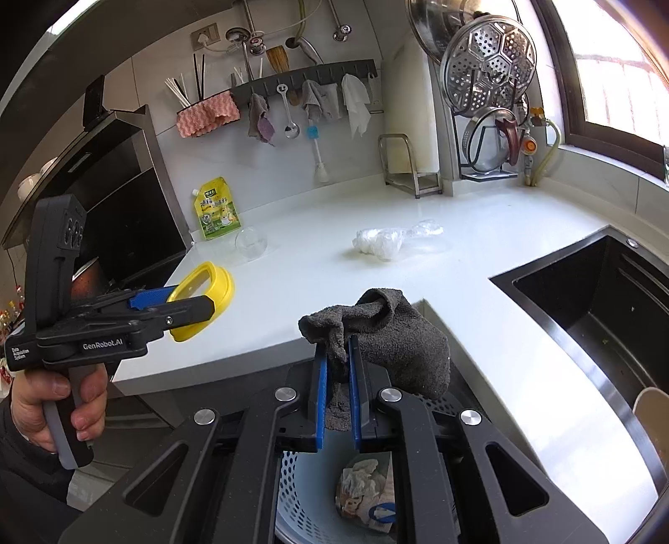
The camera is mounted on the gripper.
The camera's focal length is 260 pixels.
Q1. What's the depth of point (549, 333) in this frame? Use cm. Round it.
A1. 19 cm.

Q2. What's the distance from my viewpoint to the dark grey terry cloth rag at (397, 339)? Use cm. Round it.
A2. 13 cm.

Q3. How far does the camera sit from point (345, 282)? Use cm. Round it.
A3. 36 cm.

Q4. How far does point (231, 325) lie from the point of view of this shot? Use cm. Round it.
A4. 33 cm.

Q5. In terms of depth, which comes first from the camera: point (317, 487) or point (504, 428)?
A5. Point (504, 428).

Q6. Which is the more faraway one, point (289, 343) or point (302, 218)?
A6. Point (302, 218).

